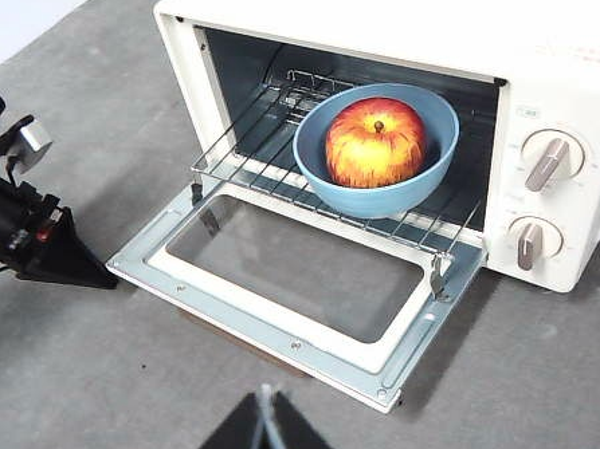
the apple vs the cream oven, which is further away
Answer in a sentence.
I'd go with the apple.
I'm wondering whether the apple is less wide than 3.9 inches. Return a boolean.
True
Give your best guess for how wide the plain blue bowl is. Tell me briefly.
About 4.4 inches across.
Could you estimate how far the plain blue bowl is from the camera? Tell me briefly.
16.7 inches, roughly.
